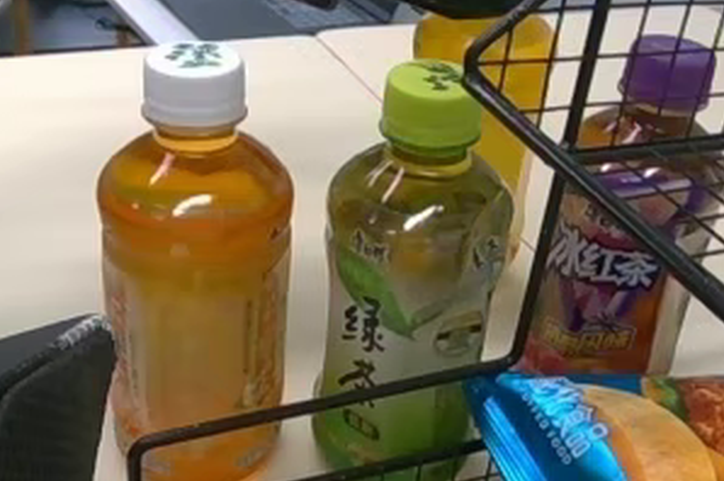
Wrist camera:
Question: Of the left or right border of the picture, which does the purple-capped bottle @ 611,302 sit nearer to?
1) right
2) left
Answer: 1)

Question: Pushing the white cap @ 195,81 in a straight line until it touches the purple-capped bottle @ 611,302: which way does the white cap @ 195,81 travel in the camera's view, left or right?
1) left
2) right
Answer: 2)

Question: As the camera sees it, on which side, right or left, is the white cap @ 195,81 free to be touched without a sideways swipe also catching the lime cap @ 431,112?
1) left
2) right
Answer: 1)

